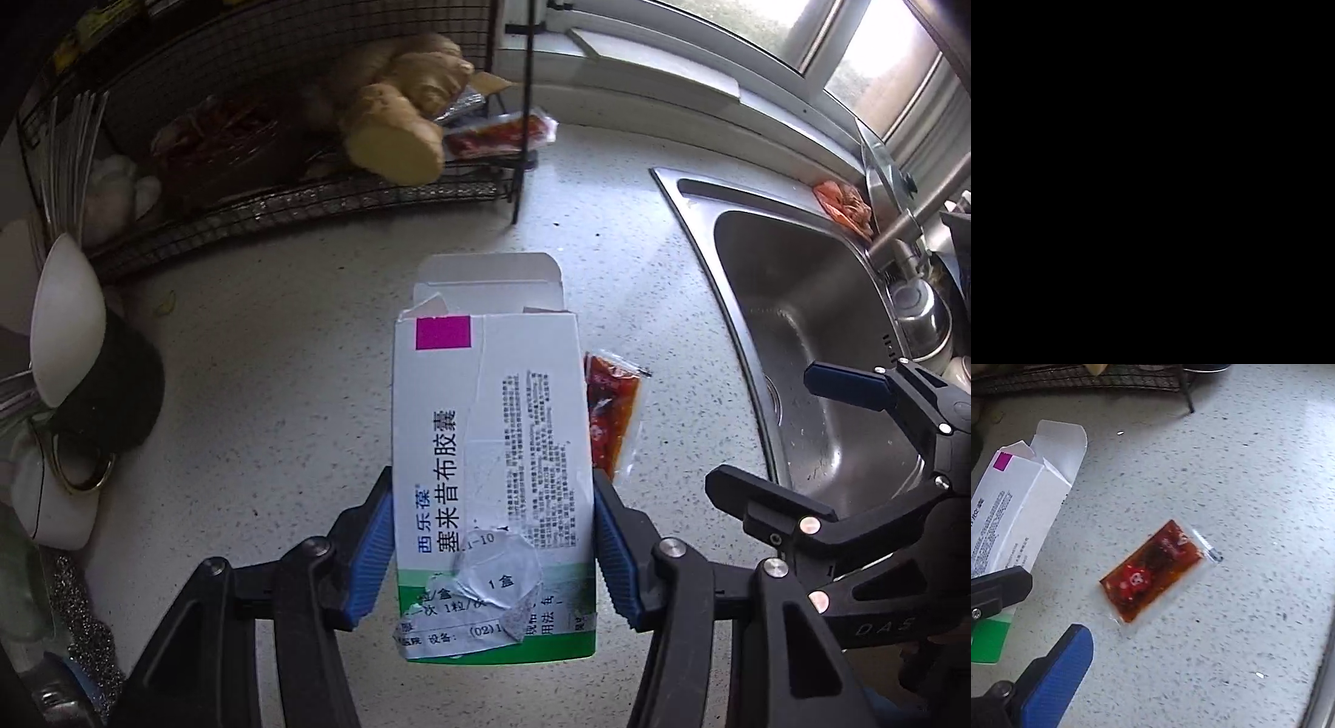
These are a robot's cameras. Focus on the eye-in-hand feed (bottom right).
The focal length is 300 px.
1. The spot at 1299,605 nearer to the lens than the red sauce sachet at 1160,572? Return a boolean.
true
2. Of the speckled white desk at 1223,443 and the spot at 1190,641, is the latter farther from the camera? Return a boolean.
false
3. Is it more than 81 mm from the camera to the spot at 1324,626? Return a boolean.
true
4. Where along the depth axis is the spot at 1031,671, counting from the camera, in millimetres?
79
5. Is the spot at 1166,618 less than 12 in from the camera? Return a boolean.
true
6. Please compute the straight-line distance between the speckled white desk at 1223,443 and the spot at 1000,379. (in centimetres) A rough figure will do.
31
